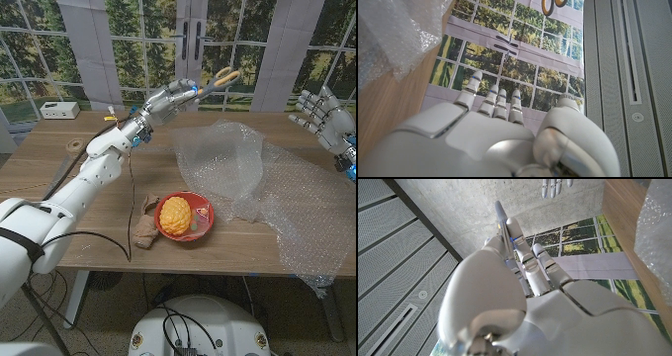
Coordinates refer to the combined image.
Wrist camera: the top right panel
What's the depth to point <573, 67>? ~65.6 centimetres
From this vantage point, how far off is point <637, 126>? ~93.9 centimetres
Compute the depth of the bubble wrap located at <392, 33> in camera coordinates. ~19.2 centimetres
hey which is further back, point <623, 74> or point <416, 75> point <623, 74>
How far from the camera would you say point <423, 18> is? ~25.1 centimetres
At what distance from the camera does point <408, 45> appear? ~22.5 centimetres
